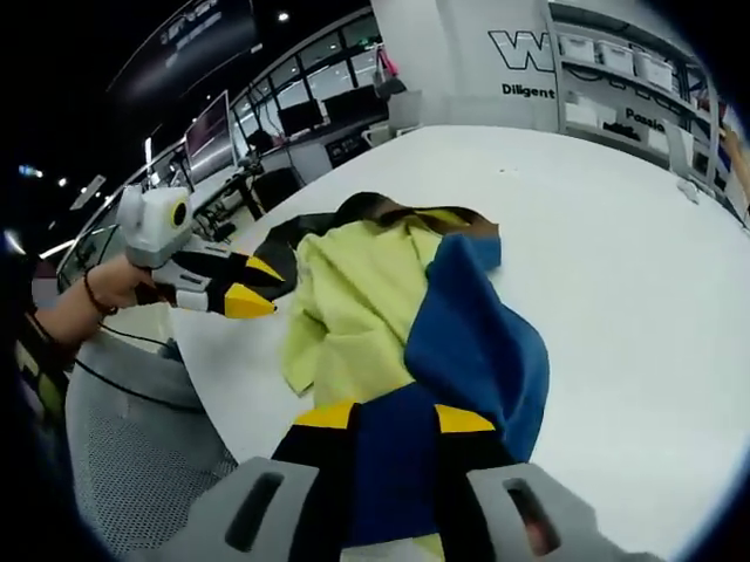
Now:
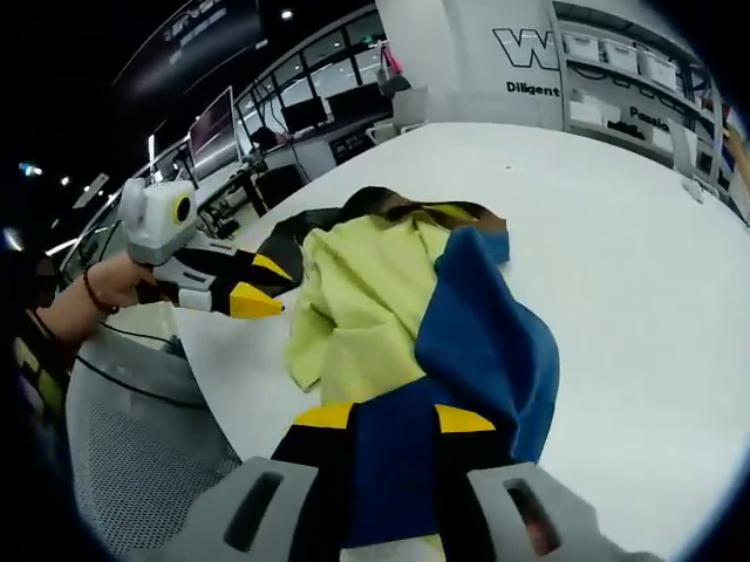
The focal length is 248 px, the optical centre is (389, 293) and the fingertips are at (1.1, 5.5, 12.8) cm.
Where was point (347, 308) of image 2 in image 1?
[338, 314]
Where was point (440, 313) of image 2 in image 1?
[429, 319]
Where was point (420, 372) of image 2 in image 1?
[409, 378]
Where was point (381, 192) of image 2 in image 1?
[374, 198]
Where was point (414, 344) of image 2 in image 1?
[403, 350]
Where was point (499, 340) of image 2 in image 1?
[488, 346]
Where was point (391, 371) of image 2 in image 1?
[381, 377]
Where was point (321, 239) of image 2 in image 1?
[315, 244]
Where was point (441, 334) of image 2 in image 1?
[430, 340]
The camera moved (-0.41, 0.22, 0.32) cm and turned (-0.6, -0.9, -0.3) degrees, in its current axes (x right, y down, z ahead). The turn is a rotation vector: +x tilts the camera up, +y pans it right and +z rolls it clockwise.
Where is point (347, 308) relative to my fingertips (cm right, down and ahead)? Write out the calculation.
Same point in image 1: (338, 314)
Lens distortion: small
Without the rotation = (338, 314) rotated by (0.6, 0.9, 0.3) degrees = (342, 311)
Shift in x = 342 − 347 = -5 px, too small to triangulate
Estimated depth ≈ 18.0 cm
Right of the camera = (x − centre x) × depth / focal length = (347 − 389) × 18.0 / 248 = -3.0 cm
Down from the camera = (y − centre y) × depth / focal length = (308 − 293) × 18.0 / 248 = 1.1 cm
From the fingertips = (right, down, depth) − fingertips = (-3.0, 1.1, 18.0) − (1.1, 5.5, 12.8) = (-4.1, -4.4, 5.2) cm
Between the fingers? no
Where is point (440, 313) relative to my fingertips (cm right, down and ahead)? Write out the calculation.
Same point in image 1: (429, 319)
Lens distortion: small
Without the rotation = (429, 319) rotated by (0.6, 0.9, 0.3) degrees = (433, 317)
Shift in x = 433 − 440 = -7 px, too small to triangulate
Estimated depth ≈ 17.1 cm
Right of the camera = (x − centre x) × depth / focal length = (440 − 389) × 17.1 / 248 = 3.5 cm
Down from the camera = (y − centre y) × depth / focal length = (313 − 293) × 17.1 / 248 = 1.4 cm
From the fingertips = (right, down, depth) − fingertips = (3.5, 1.4, 17.1) − (1.1, 5.5, 12.8) = (2.4, -4.1, 4.3) cm
Between the fingers? no
